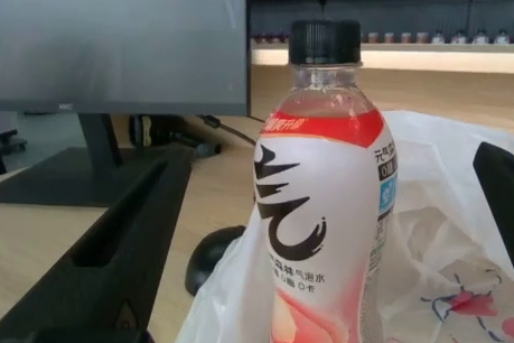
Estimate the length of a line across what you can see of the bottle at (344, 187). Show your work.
Real size ≈ 5.7 cm
Edges: (255, 187), (394, 187)
Size in pixels = 394 - 255 = 139 px
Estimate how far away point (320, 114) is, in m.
0.139
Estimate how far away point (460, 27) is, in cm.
168.9
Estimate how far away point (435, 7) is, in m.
1.701
